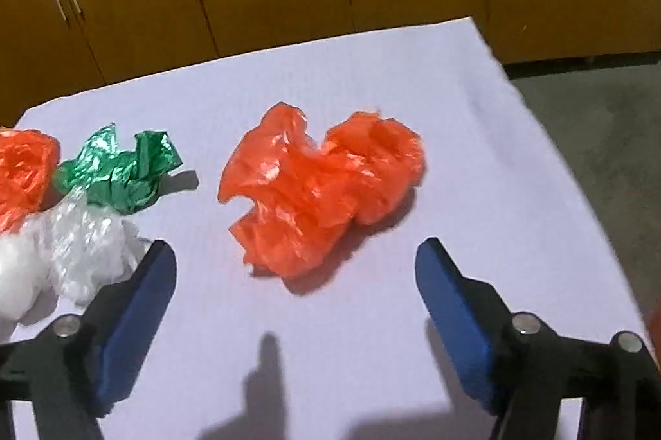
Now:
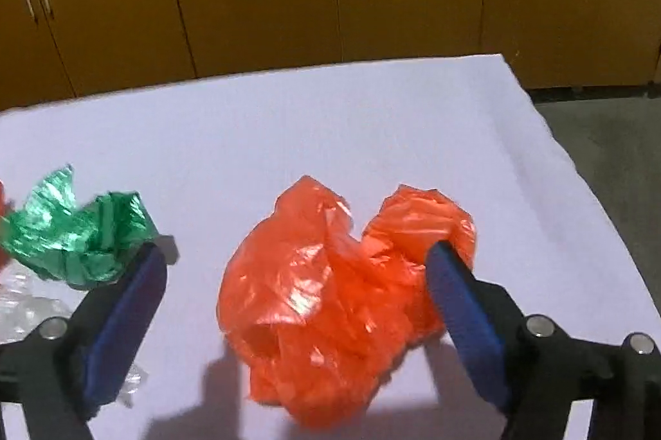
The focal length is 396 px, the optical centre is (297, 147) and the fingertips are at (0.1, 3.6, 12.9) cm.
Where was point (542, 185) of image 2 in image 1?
[495, 120]
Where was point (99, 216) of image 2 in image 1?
[138, 151]
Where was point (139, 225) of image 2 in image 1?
[167, 156]
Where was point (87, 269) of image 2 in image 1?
[128, 195]
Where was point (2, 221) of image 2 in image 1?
[59, 170]
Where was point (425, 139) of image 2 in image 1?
[399, 88]
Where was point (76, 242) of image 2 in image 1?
[119, 173]
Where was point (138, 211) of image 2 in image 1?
[167, 145]
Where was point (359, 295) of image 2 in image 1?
[312, 174]
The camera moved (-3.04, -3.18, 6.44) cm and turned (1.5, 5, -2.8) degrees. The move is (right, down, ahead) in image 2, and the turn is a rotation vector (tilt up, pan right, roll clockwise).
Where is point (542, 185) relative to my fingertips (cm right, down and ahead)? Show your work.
Match in image 1: (495, 120)
Lens distortion: too large to triangulate
Depth: about 20.5 cm
Right of the camera: about 14.8 cm
Down from the camera: about 2.3 cm
From the fingertips = (right, down, depth) - fingertips = (14.8, 2.3, 20.5) - (0.1, 3.6, 12.9) = (14.7, -1.3, 7.6) cm
If I closed now, would that point be between the fingertips? no
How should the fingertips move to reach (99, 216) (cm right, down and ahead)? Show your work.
Match in image 1: (138, 151)
Lens distortion: too large to triangulate
Depth: about 18.3 cm
Right of the camera: about -10.1 cm
Down from the camera: about 3.5 cm
From the fingertips = (right, down, depth) - fingertips = (-10.1, 3.5, 18.3) - (0.1, 3.6, 12.9) = (-10.2, -0.1, 5.4) cm
If I closed now, would that point be between the fingertips? no
